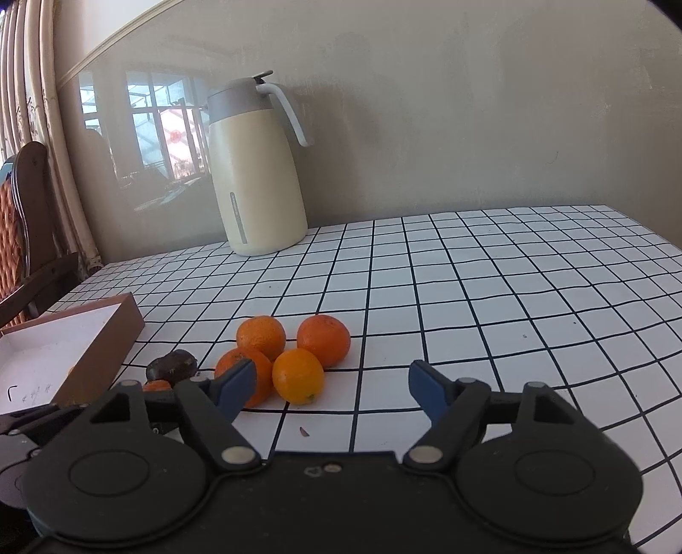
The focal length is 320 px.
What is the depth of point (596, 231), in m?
0.344
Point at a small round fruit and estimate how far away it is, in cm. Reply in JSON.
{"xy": [297, 370], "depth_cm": 19.1}
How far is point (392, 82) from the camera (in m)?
0.439
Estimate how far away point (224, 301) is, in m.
0.359
